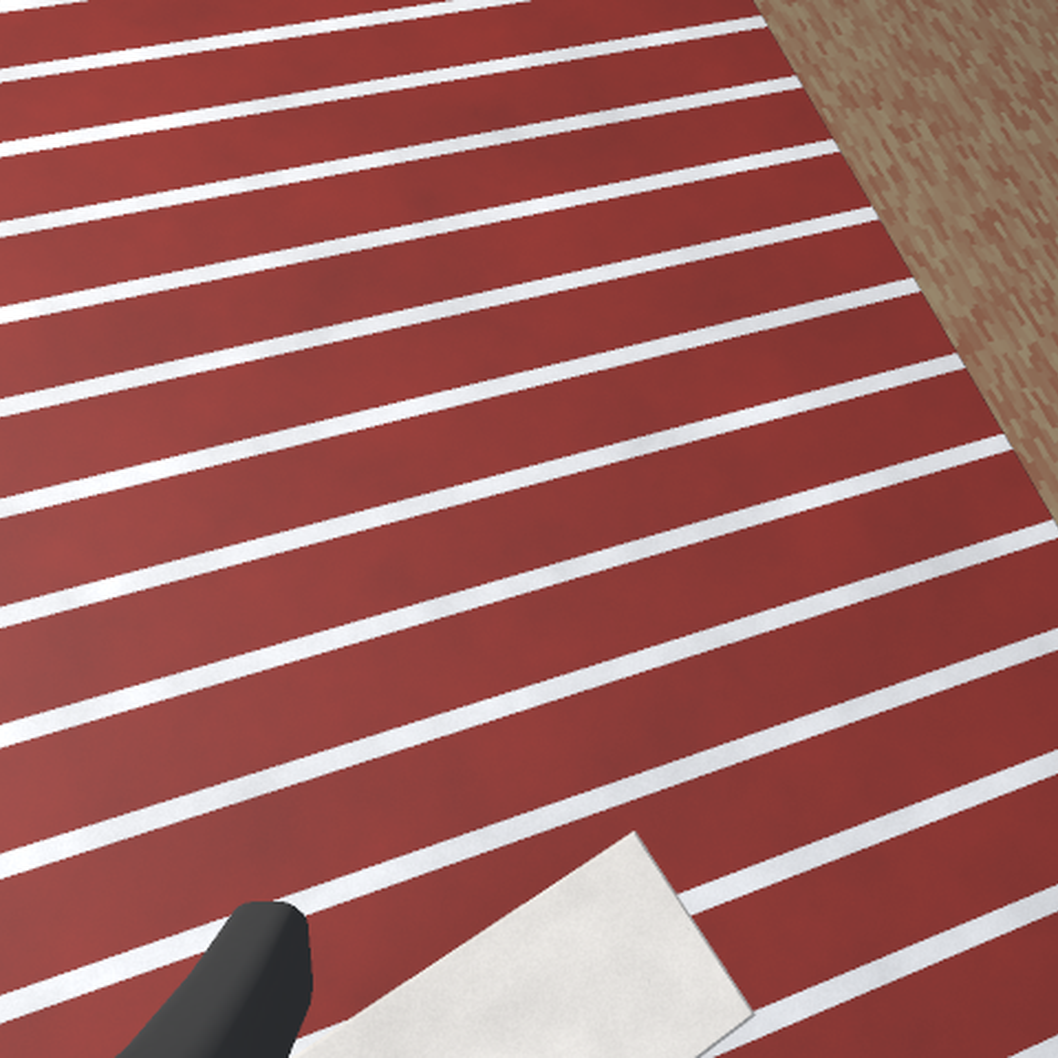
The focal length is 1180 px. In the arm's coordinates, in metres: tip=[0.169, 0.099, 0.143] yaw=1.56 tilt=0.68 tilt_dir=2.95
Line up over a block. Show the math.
Block: at (563, 979)
Going straight down, the gripper lands at: (546, 1054)
Gap right in the image: about 0.004 m
Gap up in the image: about 0.017 m
Image right, in the arm's axes = (cos(yaw), sin(yaw)) = (cos(1.56), sin(1.56)) = (0.011, 1.000)
Image up, in the arm's axes = (-sin(yaw), cos(yaw)) = (-1.000, 0.011)
Move = gap right * image right + gap up * image up = 0.004 * (0.011, 1.000) + 0.017 * (-1.000, 0.011) = (-0.017, 0.004) m
Target = tip + move = (0.169, 0.099) + (-0.017, 0.004) = (0.152, 0.103) m
Length of the move = sqrt((-0.017)^2 + 0.004^2) = 0.017 m
Lined up to begin with (within 0.02 m)? 0.017 < 0.02, so yes
